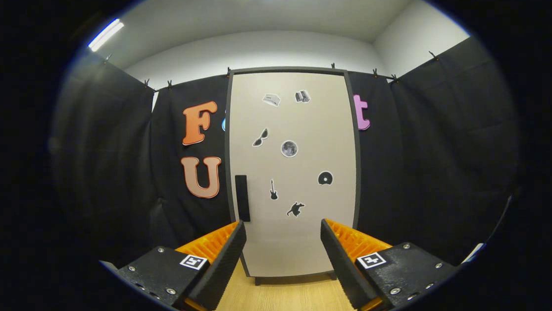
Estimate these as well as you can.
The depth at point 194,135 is 105 centimetres.
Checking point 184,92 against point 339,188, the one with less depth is point 339,188.
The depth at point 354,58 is 122 centimetres.
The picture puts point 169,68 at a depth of 117 centimetres.
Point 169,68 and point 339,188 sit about 189 centimetres from each other.
